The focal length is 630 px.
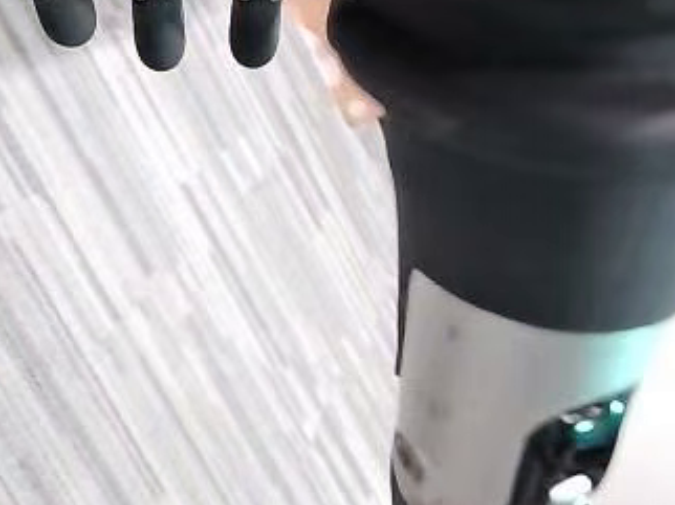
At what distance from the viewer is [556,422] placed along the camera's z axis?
0.276ft

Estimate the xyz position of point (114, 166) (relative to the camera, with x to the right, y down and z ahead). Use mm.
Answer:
(-353, -137, 957)

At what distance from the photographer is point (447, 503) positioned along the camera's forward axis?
97 mm

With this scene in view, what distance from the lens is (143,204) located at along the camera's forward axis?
3.255ft

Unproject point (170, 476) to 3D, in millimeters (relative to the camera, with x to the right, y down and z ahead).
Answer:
(-236, 316, 891)

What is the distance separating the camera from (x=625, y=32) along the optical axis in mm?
55

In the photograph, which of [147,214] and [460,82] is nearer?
[460,82]

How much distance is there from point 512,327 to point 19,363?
0.769 m

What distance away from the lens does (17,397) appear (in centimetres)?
70.9

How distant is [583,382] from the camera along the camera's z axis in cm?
8.1

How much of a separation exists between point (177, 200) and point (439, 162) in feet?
3.441

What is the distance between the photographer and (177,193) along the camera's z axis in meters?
1.080

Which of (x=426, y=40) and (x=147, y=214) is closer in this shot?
(x=426, y=40)

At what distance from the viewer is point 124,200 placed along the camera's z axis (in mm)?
960

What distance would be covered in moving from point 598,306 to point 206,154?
117.4 cm

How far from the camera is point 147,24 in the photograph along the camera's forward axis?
16.7 centimetres

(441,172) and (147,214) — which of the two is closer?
(441,172)

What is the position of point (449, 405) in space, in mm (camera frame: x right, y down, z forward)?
(14, 20, 88)

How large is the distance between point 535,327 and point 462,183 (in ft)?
0.063

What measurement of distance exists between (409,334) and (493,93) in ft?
0.125
